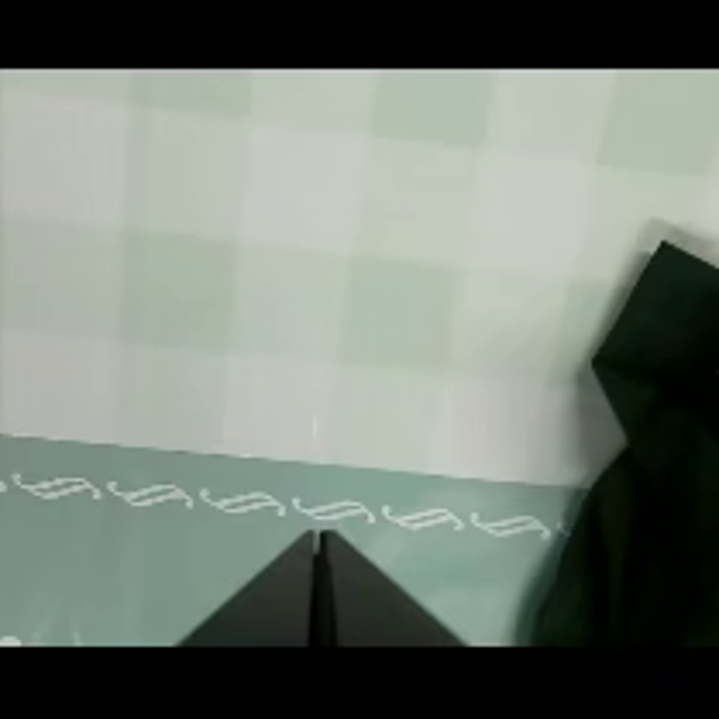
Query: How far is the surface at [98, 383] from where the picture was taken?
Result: 29.5 centimeters
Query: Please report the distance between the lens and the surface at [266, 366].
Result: 30.2 centimeters
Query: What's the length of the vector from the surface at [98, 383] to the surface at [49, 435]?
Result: 2.9 centimeters
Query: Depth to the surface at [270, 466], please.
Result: 31.4 centimeters
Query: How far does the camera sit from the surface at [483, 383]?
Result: 31.6 centimeters
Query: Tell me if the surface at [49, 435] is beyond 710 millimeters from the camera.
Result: Nope
